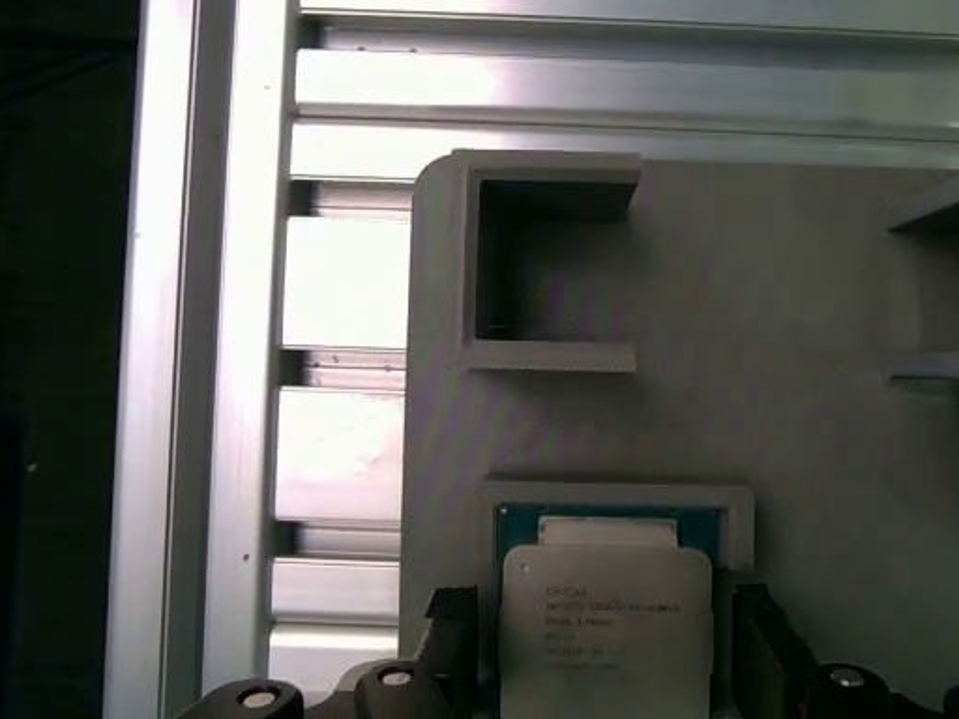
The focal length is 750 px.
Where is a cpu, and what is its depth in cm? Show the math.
Location: (605, 633)
Endpoints: (499, 620), (715, 626)
Size in the image = √((715 - 499)² + (626 - 620)²) = 216 px
Actual size ≈ 4.3 cm
Distance from the camera = focal length · actual size / size in the image = 750 · 4.3 / 216 = 14.9 cm
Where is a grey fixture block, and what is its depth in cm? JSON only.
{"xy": [808, 336], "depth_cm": 16.8}
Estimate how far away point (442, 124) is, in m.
0.177
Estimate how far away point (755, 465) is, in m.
0.166
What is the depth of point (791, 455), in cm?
16.7
